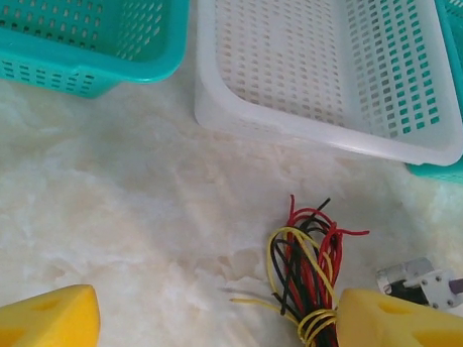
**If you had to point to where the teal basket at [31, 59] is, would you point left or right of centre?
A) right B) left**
B

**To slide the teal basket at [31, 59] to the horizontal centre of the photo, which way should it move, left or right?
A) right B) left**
A

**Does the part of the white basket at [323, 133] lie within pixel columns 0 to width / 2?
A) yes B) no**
B

